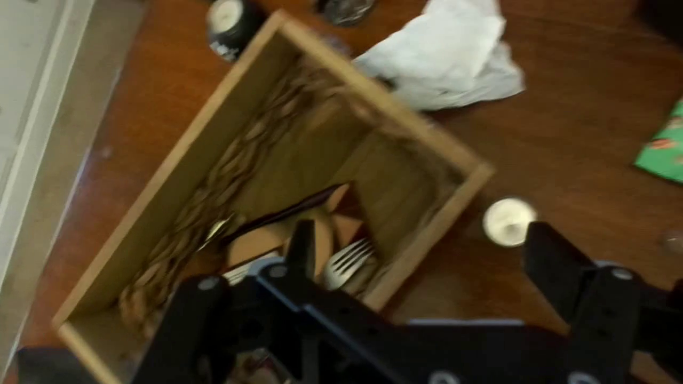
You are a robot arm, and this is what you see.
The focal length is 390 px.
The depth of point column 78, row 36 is 174 cm.
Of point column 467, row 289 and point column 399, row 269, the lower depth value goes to point column 399, row 269.
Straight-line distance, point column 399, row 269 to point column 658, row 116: 26 cm.
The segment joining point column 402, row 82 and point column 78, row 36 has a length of 194 cm.
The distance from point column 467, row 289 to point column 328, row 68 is 23 cm.
